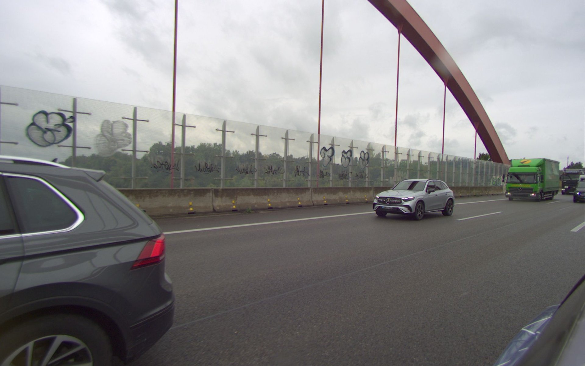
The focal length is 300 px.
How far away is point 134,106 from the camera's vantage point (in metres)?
11.9

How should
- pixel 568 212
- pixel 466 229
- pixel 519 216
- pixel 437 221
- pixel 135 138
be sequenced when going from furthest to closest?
1. pixel 568 212
2. pixel 519 216
3. pixel 135 138
4. pixel 437 221
5. pixel 466 229

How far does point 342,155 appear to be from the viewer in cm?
2029

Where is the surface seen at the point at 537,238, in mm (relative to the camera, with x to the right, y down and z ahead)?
(6456, 1465, 7835)

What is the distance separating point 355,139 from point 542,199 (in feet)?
60.5

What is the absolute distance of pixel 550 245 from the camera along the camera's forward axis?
23.5ft

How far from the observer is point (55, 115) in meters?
10.4

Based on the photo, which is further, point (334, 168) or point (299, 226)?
point (334, 168)

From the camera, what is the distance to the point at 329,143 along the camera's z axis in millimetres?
19265

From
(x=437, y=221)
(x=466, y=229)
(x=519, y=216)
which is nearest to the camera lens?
(x=466, y=229)

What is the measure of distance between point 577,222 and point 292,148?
41.4 ft

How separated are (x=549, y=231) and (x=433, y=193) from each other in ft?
13.3

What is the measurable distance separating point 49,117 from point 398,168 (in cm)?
2259

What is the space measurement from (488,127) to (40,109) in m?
46.6

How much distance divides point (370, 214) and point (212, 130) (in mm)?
8145

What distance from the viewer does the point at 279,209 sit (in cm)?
1521

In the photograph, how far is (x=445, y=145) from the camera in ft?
110

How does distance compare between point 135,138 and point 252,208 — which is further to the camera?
point 252,208

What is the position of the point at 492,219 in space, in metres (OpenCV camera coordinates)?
(8.13, 1.53, 12.05)

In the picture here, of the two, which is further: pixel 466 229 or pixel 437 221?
pixel 437 221

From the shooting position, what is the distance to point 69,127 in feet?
34.9

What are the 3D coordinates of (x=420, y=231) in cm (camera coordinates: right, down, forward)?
(391, 148, 896)

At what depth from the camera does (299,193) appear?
16280 mm
